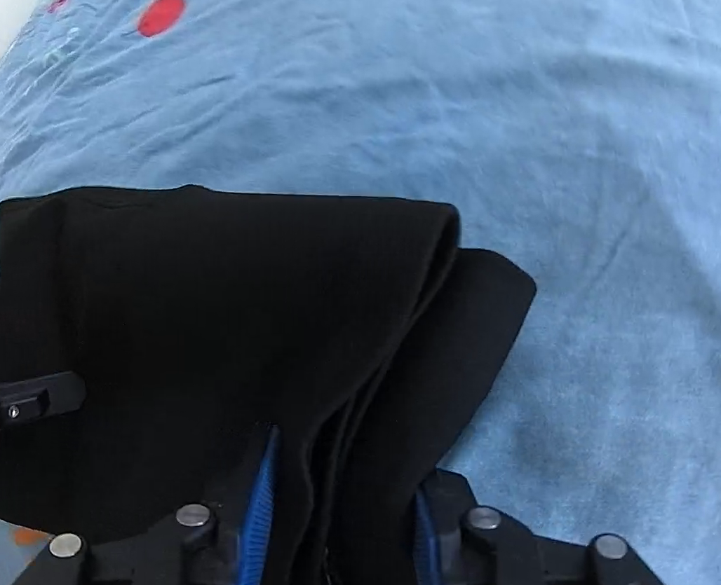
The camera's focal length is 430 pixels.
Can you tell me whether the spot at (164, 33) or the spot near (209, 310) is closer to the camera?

The spot near (209, 310)

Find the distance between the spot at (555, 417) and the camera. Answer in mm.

125 mm

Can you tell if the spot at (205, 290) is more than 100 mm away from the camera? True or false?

True

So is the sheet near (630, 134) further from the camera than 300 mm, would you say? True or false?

False

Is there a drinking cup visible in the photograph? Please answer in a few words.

No, there is not.

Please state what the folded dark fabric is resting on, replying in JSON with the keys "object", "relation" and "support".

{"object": "folded black fabric", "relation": "on", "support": "blue cloth"}

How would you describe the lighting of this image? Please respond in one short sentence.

The scene is lit by soft, fairly even light, with little detail visible in the darkest areas.

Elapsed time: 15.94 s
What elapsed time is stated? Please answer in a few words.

15.94 s

